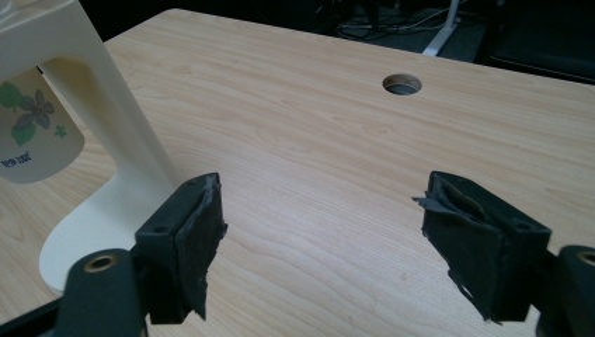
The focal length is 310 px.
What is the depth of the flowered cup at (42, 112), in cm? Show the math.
Physical size ~ 6.5 cm
Edge pixels: (42, 76), (42, 179)
Size in the image = 179 - 76 = 103 px
Depth = focal length * physical size / size in the image = 310 * 6.5 / 103 = 19.6 cm
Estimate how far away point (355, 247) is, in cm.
25.3
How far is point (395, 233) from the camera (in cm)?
25.8
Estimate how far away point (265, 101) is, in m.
0.403
